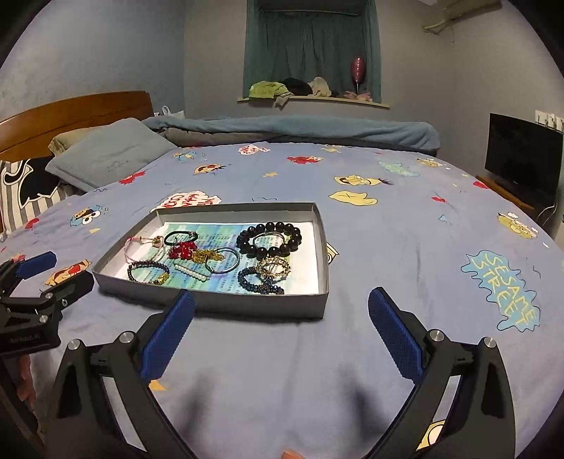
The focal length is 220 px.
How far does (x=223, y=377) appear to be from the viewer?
0.138 metres

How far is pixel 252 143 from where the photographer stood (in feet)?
3.541

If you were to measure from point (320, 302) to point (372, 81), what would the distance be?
7.971ft

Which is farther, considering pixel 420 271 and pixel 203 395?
pixel 420 271

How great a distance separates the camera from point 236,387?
13.0 centimetres

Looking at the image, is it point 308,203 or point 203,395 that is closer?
point 203,395

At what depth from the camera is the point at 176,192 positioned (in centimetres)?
51.3

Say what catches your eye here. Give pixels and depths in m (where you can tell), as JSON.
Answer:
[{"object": "shallow grey box", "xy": [218, 300], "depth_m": 0.182}, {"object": "silver bangle", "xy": [224, 261]}, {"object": "big black bead bracelet", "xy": [269, 240]}, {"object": "dark bead bracelet", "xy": [146, 274]}, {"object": "pink cord bracelet", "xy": [139, 247]}, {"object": "pearl strand", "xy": [192, 274]}]

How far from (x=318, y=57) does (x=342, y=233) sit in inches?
112.41

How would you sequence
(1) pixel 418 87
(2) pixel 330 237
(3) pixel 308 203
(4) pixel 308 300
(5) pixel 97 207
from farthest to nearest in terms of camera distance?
(1) pixel 418 87, (5) pixel 97 207, (3) pixel 308 203, (2) pixel 330 237, (4) pixel 308 300

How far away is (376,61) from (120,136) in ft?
7.677

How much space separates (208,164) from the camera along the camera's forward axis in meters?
0.753

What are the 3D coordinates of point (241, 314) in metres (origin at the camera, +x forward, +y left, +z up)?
(0.189, 0.034, -0.076)

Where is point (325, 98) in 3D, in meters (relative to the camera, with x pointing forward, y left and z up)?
(1.907, -0.482, 1.372)

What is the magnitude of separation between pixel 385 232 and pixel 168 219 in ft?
1.224

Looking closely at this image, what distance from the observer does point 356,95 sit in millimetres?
2086

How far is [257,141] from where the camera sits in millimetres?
1105

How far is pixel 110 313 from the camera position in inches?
7.27
